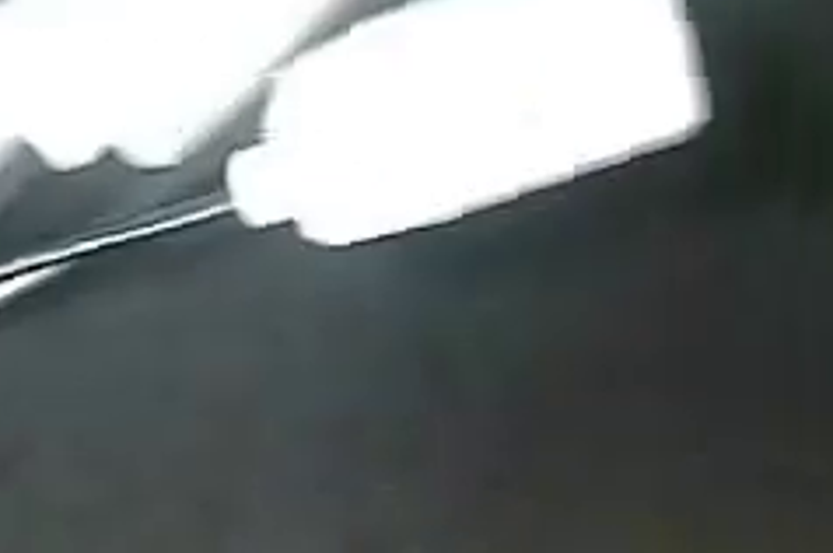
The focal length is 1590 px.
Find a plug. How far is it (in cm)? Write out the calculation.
Position in the image: (470, 103)
Edges: (230, 175), (687, 18)
Apparent size = sqrt((687 - 230)^2 + (175 - 18)^2) = 483 px
True size ≈ 6.3 cm
Depth = focal length * true size / apparent size = 1590 * 6.3 / 483 = 20.7 cm
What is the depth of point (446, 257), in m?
0.212
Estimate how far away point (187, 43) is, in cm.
20.9
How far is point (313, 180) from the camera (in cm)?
20.0
